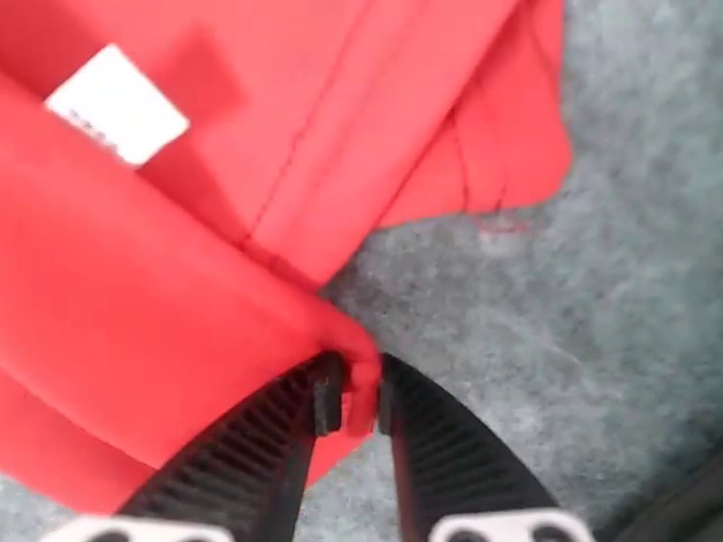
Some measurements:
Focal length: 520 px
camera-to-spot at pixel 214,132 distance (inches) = 4
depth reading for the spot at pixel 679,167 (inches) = 4
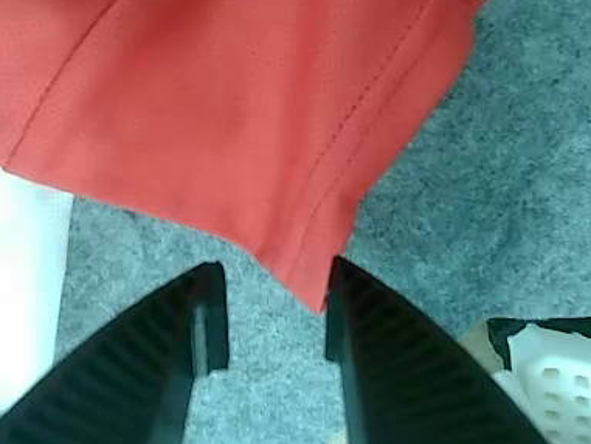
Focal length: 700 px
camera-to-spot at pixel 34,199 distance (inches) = 7
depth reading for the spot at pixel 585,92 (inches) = 7
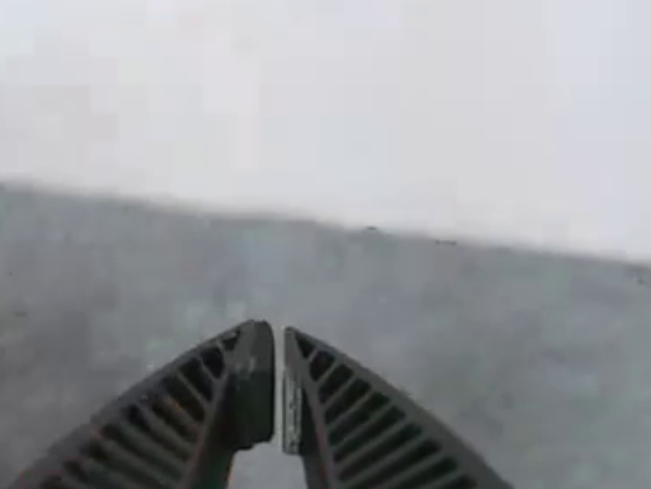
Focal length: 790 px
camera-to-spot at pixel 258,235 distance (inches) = 16
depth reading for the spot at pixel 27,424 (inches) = 13
